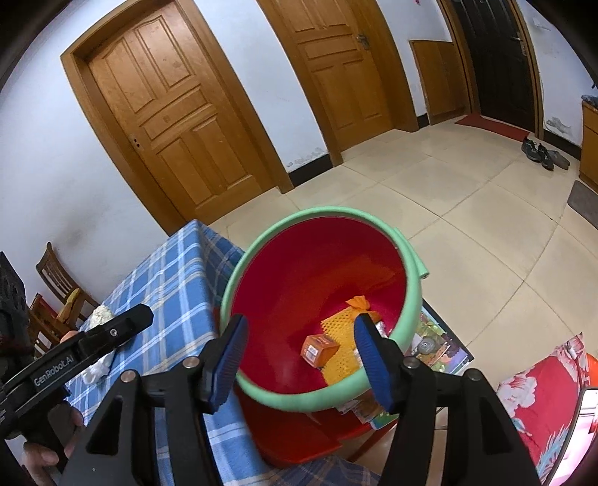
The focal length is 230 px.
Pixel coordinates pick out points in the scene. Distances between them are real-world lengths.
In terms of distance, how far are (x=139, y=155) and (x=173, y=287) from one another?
161.5 cm

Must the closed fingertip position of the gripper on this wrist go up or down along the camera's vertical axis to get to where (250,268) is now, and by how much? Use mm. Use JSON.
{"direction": "up", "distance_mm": 23}

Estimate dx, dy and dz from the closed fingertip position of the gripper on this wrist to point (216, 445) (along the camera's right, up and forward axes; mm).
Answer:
(-67, -111, 1)

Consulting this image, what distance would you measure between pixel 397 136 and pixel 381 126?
0.741ft

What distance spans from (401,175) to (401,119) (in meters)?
0.94

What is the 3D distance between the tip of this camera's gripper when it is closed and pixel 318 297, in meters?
0.29

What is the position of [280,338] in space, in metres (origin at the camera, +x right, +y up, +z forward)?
(-0.033, -0.135, 0.377)

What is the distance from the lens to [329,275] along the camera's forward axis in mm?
388

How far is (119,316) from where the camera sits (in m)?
0.12

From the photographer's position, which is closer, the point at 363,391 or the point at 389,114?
the point at 363,391

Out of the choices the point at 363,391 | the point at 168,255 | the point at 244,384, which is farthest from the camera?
the point at 168,255

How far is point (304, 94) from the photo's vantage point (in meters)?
1.26

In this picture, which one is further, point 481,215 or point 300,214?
point 481,215

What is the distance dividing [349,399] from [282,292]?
24.1cm

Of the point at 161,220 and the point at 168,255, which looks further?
the point at 161,220

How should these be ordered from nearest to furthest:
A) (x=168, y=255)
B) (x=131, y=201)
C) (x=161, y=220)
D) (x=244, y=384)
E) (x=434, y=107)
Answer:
(x=244, y=384), (x=168, y=255), (x=131, y=201), (x=161, y=220), (x=434, y=107)

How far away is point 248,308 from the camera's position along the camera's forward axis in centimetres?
32.5

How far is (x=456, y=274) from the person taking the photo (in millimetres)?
709

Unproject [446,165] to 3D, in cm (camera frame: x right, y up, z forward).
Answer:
(94.8, 61.0, 116.9)

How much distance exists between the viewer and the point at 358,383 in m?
0.15

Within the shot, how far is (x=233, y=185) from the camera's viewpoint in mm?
1682

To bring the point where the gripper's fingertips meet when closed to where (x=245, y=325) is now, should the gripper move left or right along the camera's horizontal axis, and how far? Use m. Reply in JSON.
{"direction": "left", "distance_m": 0.028}

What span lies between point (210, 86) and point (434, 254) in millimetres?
1706

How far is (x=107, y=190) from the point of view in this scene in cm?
111.4

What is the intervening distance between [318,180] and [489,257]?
1249 millimetres

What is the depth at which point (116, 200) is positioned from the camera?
1183 millimetres

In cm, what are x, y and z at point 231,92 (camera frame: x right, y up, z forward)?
(-42.6, 104.5, 110.3)
